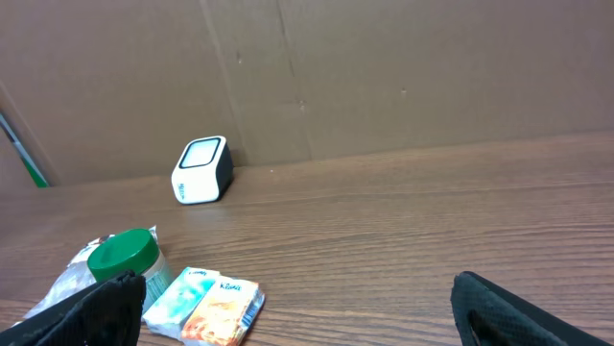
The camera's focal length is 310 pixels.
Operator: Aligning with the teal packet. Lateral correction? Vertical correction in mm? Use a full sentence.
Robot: For a straight-on approach to the teal packet, shift the end effector 138 mm left and 188 mm down.
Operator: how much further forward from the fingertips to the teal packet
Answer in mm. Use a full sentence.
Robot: Measured along the approach axis, the fingertips are short of the teal packet by 148 mm.
